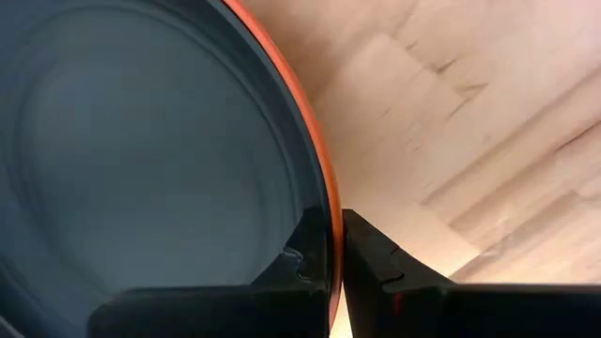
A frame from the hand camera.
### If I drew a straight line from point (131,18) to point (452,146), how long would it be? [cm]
12.5 centimetres

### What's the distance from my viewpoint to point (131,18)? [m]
0.113 metres

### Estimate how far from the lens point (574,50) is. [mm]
84 millimetres

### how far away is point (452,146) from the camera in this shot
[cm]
10.3 centimetres

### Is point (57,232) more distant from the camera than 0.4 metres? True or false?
false

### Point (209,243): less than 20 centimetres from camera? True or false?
true

